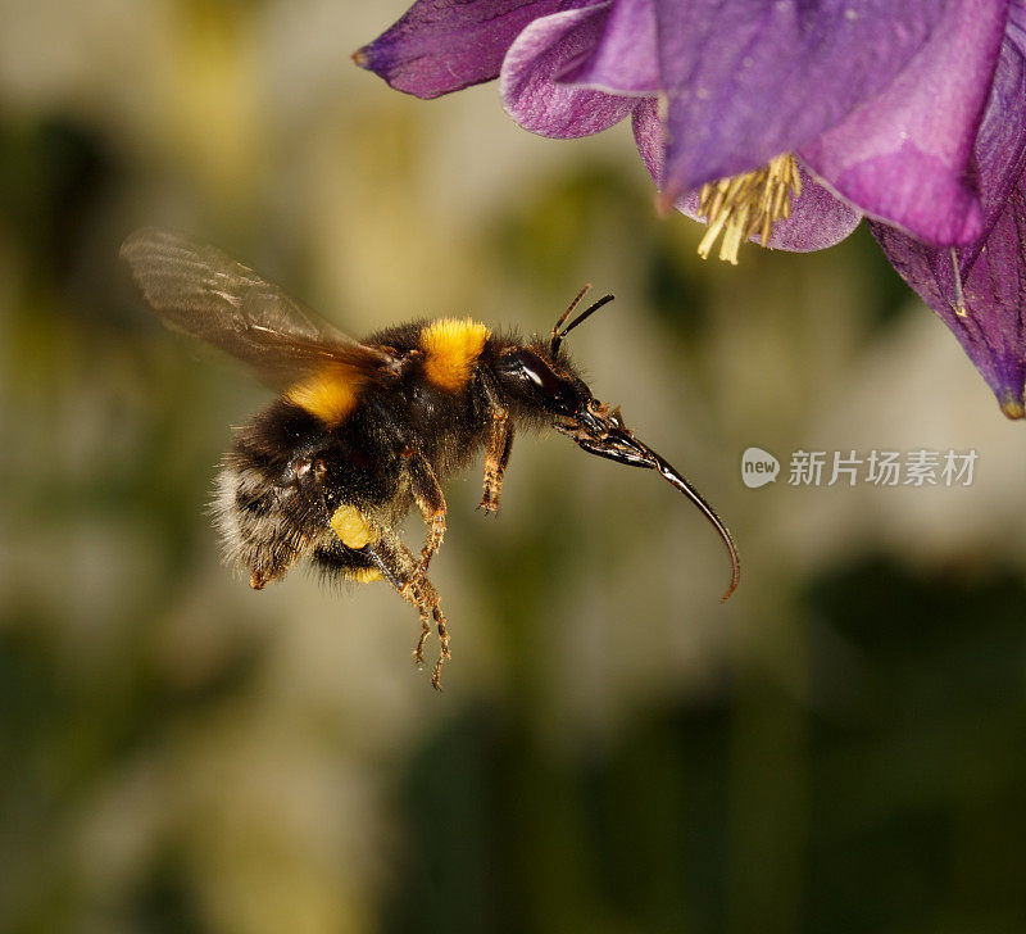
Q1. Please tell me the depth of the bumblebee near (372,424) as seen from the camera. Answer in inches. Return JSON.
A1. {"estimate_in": 3.4}

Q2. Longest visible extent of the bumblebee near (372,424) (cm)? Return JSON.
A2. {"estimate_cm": 2.7}

